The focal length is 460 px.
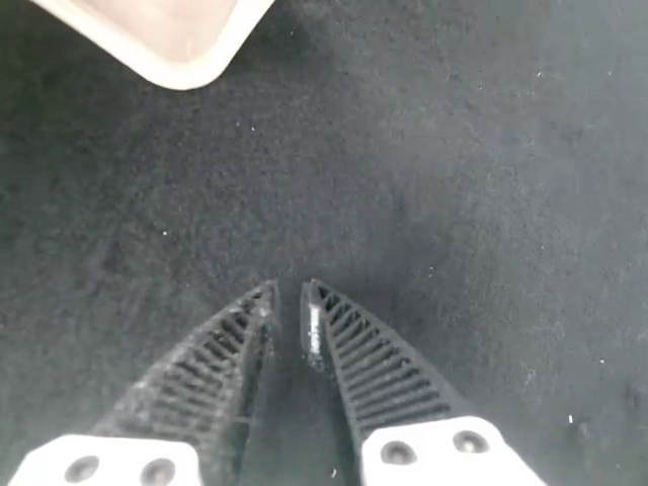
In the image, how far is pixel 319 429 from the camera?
6.01 inches

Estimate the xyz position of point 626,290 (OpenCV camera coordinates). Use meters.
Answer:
(0.143, 0.025, 0.214)

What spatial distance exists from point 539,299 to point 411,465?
0.143 meters

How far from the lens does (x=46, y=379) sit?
12.9 cm

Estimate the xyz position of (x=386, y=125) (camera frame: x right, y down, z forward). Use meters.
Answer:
(0.027, -0.044, 0.182)

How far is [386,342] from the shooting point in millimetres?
108

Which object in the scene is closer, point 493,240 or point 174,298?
point 174,298

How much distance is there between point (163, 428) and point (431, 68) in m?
0.171

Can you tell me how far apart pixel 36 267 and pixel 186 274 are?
4.1 centimetres

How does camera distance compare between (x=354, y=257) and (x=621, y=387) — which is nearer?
(x=354, y=257)

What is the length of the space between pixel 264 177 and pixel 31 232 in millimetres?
72

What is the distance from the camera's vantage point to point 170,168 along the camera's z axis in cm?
15.0

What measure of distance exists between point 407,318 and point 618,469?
0.120 m

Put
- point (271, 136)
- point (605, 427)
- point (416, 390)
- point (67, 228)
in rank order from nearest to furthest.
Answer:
1. point (416, 390)
2. point (67, 228)
3. point (271, 136)
4. point (605, 427)

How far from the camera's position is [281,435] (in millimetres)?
148

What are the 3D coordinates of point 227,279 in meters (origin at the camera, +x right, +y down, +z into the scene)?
(-0.030, 0.015, 0.150)

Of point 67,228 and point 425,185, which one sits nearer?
point 67,228

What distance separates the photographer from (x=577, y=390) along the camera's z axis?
195 mm

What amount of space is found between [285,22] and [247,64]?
2.4 cm

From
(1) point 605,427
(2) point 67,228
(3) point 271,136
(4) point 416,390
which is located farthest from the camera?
(1) point 605,427

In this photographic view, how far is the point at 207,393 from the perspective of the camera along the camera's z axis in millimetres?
91

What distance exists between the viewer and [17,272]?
130 millimetres

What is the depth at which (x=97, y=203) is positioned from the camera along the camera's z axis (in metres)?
0.141
